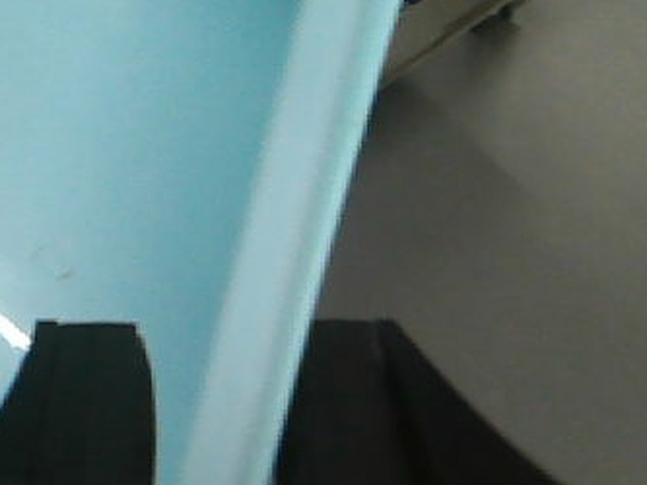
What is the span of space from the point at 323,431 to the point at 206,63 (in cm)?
11.6

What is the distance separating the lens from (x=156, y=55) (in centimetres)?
19.5

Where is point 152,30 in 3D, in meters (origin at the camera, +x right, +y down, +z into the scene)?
(-0.035, -0.044, 0.193)

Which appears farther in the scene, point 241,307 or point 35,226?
point 35,226

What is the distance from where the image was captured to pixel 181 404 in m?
0.192

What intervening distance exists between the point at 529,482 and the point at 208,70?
13.1cm

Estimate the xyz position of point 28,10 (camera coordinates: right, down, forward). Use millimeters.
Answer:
(-61, -48, 191)

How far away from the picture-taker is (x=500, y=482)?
86mm

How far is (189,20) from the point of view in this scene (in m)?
0.194

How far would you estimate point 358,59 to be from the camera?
0.392ft

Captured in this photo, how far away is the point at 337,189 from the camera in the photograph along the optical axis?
0.400 ft

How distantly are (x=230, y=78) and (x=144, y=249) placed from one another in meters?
0.040

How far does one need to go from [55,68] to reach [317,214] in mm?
97

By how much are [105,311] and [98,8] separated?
64 millimetres

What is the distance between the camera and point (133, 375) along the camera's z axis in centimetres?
9.9

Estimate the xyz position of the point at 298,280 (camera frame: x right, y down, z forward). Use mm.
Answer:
(-3, 4, 116)

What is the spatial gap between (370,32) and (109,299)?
4.11 inches

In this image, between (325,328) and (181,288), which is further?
(181,288)

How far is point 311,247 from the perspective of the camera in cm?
11.9

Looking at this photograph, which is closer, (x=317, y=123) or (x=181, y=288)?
(x=317, y=123)

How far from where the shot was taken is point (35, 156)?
0.198 meters
